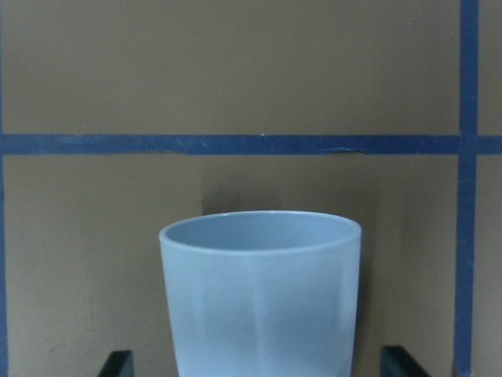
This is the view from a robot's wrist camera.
Q: How far must the end effector travel sideways and vertically to aim directly at the cup?
A: 0.1 centimetres right, 3.6 centimetres up.
